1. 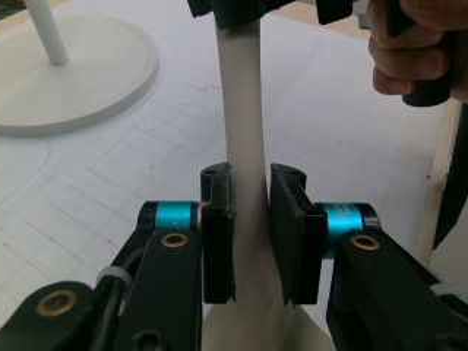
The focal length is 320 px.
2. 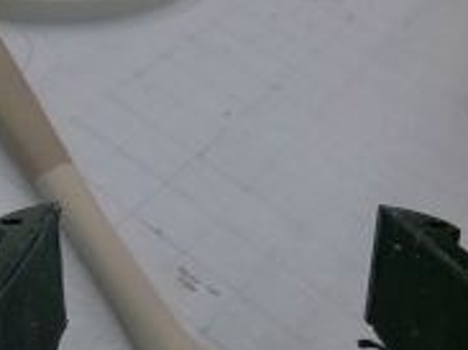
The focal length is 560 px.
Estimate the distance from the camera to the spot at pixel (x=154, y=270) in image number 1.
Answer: 0.060 m
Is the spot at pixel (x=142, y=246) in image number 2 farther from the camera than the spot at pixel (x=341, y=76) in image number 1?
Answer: no
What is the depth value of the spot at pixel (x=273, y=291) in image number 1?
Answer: 0.109 m
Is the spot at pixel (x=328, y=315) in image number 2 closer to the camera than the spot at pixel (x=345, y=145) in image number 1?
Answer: yes
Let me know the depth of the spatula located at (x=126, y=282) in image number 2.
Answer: 0.175 m
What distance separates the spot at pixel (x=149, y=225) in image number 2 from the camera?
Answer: 0.197 m
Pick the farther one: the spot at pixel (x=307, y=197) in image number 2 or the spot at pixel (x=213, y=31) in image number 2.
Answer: the spot at pixel (x=213, y=31) in image number 2
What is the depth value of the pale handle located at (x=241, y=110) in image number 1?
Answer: 0.094 m
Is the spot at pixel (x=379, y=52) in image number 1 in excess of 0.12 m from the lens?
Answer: yes
